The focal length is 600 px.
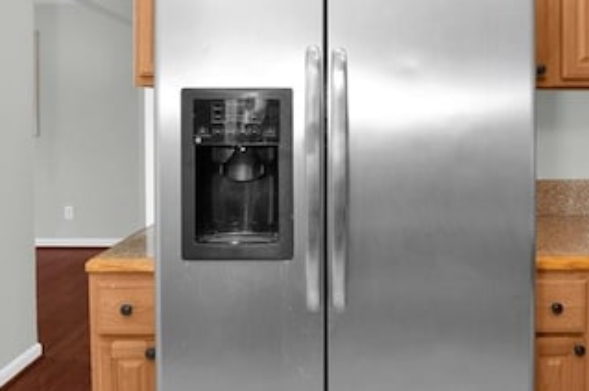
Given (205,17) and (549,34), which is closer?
(205,17)

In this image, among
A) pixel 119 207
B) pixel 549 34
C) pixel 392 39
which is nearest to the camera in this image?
pixel 392 39

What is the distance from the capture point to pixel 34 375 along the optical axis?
10.9 feet

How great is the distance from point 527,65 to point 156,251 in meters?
1.10

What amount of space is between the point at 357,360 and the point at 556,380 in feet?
1.96

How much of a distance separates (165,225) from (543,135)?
151 cm

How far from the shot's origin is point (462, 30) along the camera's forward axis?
4.91 ft

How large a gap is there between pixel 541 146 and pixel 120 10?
374cm

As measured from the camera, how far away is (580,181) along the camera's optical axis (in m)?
2.27

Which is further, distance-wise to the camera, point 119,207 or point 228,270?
point 119,207

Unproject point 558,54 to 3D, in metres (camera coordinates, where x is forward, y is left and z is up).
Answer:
(1.90, -0.89, 0.48)

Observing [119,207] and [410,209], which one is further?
[119,207]

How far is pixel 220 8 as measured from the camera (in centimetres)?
154

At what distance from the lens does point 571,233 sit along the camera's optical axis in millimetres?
1948

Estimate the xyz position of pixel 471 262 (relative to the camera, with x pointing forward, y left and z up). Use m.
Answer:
(1.58, -0.47, -0.18)

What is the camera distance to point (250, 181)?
5.33 ft

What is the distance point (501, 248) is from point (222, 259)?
0.74 meters

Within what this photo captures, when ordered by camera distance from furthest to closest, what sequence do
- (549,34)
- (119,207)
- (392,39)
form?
(119,207) → (549,34) → (392,39)

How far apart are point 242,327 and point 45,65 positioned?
5.09m

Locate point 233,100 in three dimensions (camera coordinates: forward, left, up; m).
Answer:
(1.55, 0.16, 0.25)

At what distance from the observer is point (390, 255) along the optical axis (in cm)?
159

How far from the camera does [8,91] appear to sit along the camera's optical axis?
311cm

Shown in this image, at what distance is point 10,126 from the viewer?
3.14 meters
